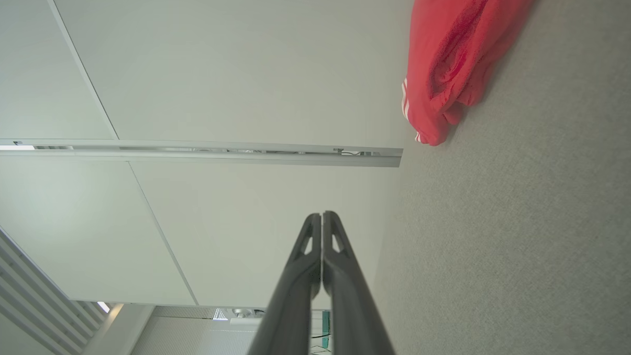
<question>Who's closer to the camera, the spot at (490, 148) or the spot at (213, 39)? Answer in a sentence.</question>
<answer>In the depth comparison of the spot at (490, 148) and the spot at (213, 39), the closer one is the spot at (490, 148).</answer>
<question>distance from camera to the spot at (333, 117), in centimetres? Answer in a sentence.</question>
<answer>The camera sees the spot at (333, 117) at a depth of 58.8 centimeters.</answer>
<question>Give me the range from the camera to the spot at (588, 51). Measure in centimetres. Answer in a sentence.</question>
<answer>The estimated depth of the spot at (588, 51) from the camera is 16.4 centimeters.</answer>
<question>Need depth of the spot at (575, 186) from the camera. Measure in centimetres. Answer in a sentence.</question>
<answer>Judging by eye, the spot at (575, 186) is 16.5 centimeters from the camera.</answer>
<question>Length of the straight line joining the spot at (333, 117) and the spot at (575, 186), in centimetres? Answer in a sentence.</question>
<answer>The spot at (575, 186) lies at a distance from the spot at (333, 117) of about 46.6 centimeters.</answer>
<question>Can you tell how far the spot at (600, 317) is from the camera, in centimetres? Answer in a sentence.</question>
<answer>The spot at (600, 317) appears at a camera distance of 13.7 centimeters.</answer>
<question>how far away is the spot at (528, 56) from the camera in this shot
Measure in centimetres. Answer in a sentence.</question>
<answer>From the viewpoint of this photo, the spot at (528, 56) is 21.7 centimeters away.</answer>
